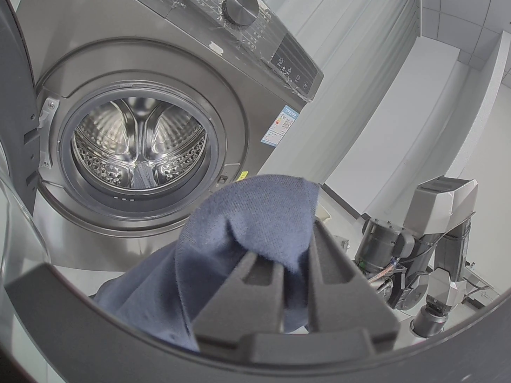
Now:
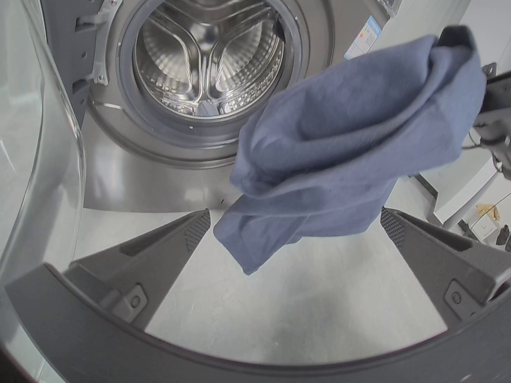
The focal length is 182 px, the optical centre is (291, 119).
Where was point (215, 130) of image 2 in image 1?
[145, 203]
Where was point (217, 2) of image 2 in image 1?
hidden
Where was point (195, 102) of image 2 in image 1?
[132, 163]
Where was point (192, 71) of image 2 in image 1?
[128, 135]
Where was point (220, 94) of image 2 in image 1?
[156, 156]
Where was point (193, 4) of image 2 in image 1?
hidden
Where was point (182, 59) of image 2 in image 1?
[120, 124]
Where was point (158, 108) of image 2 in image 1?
[95, 184]
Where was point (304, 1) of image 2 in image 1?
[217, 102]
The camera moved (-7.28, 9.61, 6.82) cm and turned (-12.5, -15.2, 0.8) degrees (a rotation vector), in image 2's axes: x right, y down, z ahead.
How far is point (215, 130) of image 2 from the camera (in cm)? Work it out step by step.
In image 1: (145, 203)
Lens distortion: too large to triangulate
Depth ≈ 39.1 cm
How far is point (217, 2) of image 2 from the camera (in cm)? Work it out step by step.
In image 1: hidden, so can't triangulate
Depth ≈ 43.3 cm
